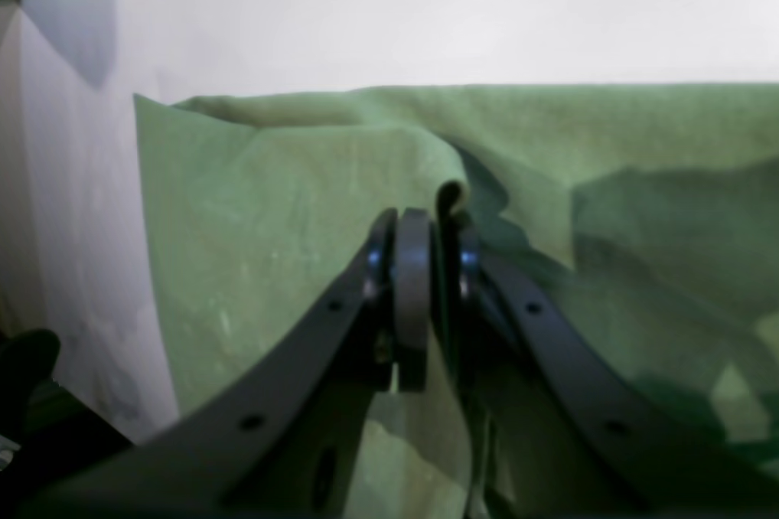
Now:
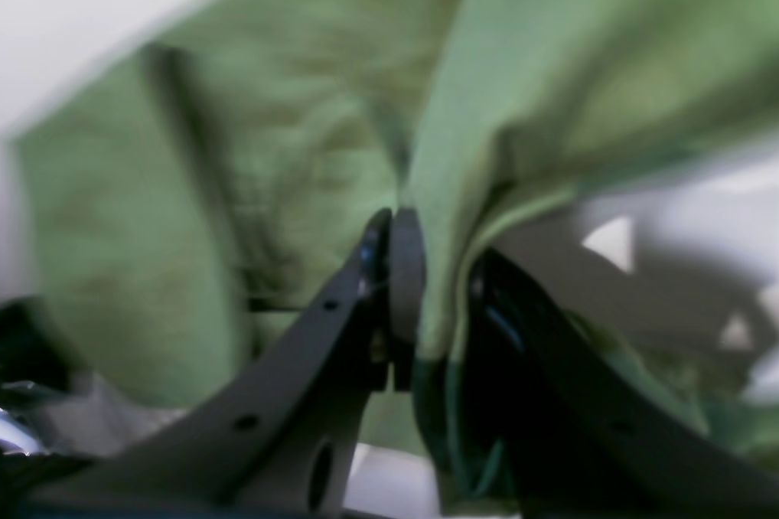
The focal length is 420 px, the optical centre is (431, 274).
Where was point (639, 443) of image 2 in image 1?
on the gripper
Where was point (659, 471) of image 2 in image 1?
on the gripper
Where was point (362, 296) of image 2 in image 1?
on the gripper
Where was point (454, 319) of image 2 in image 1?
moved
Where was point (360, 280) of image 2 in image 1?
on the gripper
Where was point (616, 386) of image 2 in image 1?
on the gripper
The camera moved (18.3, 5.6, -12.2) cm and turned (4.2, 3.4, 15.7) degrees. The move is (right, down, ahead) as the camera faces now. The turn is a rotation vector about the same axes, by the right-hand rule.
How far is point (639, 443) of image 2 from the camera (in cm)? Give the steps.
In image 1: it moves with the camera, so can't triangulate
Depth ≈ 5.3 cm
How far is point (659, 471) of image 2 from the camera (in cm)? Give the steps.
In image 1: it moves with the camera, so can't triangulate
Depth ≈ 4.9 cm
